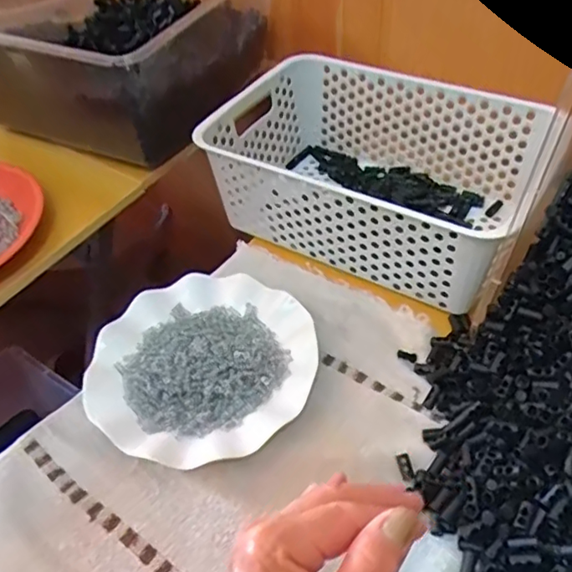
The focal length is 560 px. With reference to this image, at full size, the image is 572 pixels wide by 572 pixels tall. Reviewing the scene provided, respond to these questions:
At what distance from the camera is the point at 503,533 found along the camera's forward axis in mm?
349

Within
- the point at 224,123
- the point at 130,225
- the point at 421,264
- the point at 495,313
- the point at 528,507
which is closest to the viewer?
the point at 528,507

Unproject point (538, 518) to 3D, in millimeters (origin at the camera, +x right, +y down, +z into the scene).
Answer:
(157, 144, 346)

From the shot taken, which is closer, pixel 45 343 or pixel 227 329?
pixel 227 329

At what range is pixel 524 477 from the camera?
358 mm

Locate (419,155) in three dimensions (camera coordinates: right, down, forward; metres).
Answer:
(0.150, -0.147, 0.629)

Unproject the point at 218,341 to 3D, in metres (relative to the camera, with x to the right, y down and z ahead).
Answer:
(-0.057, 0.047, 0.472)

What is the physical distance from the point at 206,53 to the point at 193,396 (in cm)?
37.6

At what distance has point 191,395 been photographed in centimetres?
44.5

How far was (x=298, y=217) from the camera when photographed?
20.70 inches

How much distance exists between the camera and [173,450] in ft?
1.348

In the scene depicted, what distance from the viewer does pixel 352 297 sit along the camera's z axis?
0.531m

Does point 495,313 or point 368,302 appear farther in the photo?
point 368,302

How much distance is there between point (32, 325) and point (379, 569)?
0.722m

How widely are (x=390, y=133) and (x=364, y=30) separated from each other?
14.1 centimetres

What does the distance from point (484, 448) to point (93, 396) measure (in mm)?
296

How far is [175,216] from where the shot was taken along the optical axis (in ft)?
3.943

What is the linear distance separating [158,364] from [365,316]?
187 millimetres

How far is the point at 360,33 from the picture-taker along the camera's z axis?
2.218ft

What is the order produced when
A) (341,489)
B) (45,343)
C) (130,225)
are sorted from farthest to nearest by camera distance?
(130,225) → (45,343) → (341,489)

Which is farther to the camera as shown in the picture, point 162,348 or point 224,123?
point 224,123

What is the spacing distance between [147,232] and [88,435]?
676 millimetres

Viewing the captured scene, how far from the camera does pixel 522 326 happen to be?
16.55 inches
